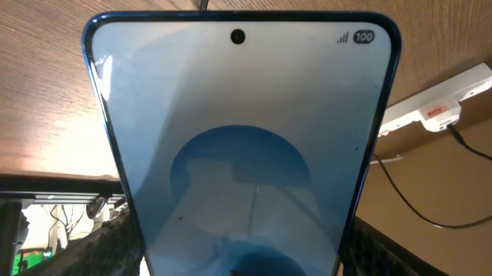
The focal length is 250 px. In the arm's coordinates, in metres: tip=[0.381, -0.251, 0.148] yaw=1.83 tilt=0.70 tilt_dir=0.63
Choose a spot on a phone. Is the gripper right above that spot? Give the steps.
Phone: at (241, 93)
Where the gripper would land: (243, 226)
Gap right in the image: about 0.007 m
Gap up in the image: about 0.047 m
Image right, in the arm's axes = (cos(yaw), sin(yaw)) = (cos(1.83), sin(1.83)) = (-0.256, 0.967)
Image up, in the arm's axes = (-sin(yaw), cos(yaw)) = (-0.967, -0.256)
Move = gap right * image right + gap up * image up = 0.007 * (-0.256, 0.967) + 0.047 * (-0.967, -0.256) = (-0.047, -0.005) m
New position = tip + move = (0.381, -0.251) + (-0.047, -0.005) = (0.334, -0.256) m
Distance to move = sqrt((-0.047)^2 + (-0.005)^2) = 0.047 m
Lined up (within 0.02 m)? 0.047 >= 0.02, so no
